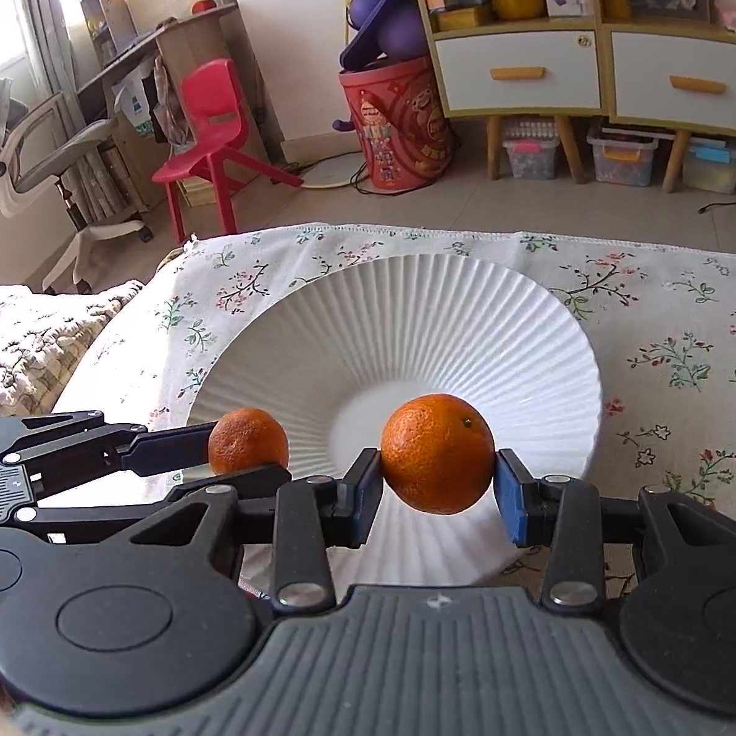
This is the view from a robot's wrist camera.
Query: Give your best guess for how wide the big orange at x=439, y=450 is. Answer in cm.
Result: The big orange at x=439, y=450: about 3.4 cm.
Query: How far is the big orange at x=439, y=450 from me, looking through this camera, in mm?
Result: The camera is 130 mm from the big orange at x=439, y=450.
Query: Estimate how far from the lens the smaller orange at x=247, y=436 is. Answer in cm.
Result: The depth is 17.6 cm.
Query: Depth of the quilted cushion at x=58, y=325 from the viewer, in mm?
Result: Somewhere near 354 mm.
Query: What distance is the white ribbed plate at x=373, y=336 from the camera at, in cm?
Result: Roughly 27.5 cm.
